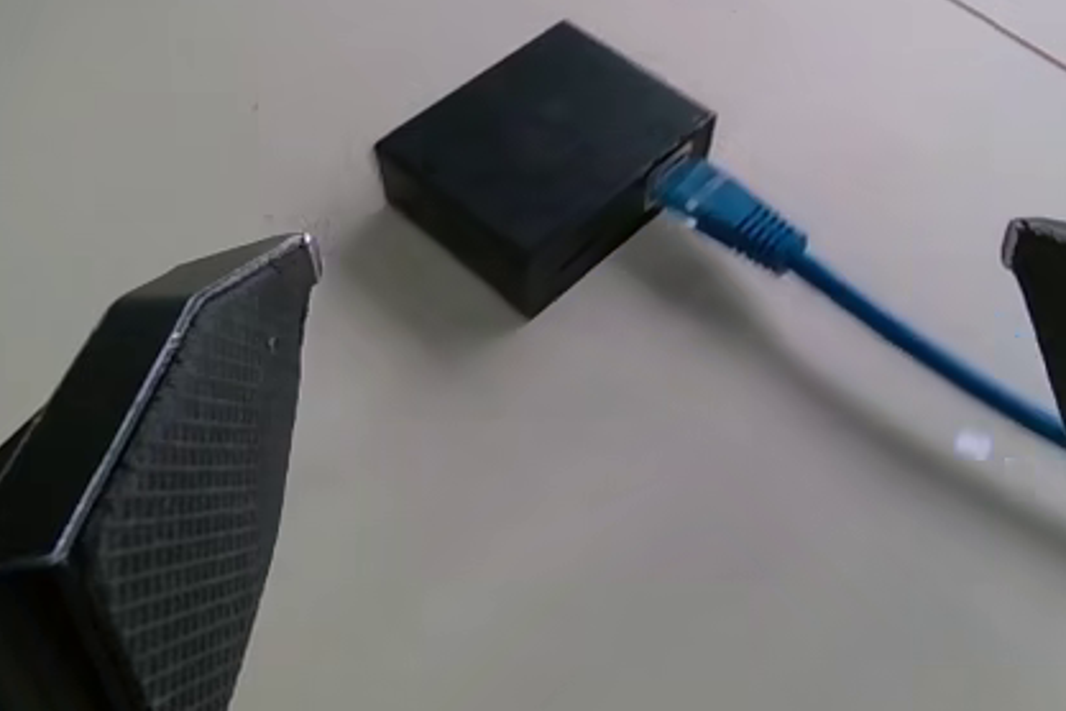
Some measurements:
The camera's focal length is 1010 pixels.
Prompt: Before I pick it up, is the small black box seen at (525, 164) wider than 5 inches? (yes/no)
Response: no

